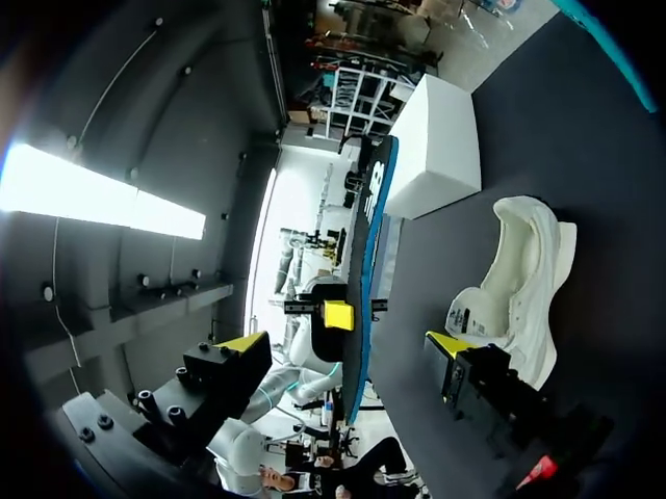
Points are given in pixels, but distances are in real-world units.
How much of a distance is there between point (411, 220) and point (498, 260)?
54.3 cm

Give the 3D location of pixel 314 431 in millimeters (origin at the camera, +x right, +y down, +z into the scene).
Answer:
(-557, 2972, 2776)

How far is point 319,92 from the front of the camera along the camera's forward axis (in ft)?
9.426

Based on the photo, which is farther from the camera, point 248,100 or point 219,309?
point 219,309

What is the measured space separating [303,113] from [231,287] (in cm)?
420.9

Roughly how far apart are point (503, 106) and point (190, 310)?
4.006 metres

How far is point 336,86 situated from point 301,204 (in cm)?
267.0

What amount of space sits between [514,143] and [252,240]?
196.36 inches

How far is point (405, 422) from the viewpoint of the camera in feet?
1.547

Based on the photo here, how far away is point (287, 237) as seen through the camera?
1.610m

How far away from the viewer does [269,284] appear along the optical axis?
4732 mm

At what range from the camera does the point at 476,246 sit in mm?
388

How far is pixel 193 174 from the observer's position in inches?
108.53

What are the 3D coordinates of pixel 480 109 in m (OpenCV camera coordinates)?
(0.322, -0.356, 0.369)

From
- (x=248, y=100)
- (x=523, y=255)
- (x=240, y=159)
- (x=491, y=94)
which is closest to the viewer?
(x=523, y=255)

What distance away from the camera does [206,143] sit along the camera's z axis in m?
2.818

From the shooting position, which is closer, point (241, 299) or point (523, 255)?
point (523, 255)

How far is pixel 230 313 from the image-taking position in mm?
4573

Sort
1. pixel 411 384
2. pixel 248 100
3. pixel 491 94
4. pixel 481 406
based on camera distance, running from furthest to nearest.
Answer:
pixel 248 100, pixel 411 384, pixel 491 94, pixel 481 406

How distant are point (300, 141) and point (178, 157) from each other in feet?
9.764

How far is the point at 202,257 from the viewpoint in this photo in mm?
3669

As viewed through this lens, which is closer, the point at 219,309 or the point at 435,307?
the point at 435,307

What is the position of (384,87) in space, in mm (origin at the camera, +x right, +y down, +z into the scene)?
(592, -2718, 2728)
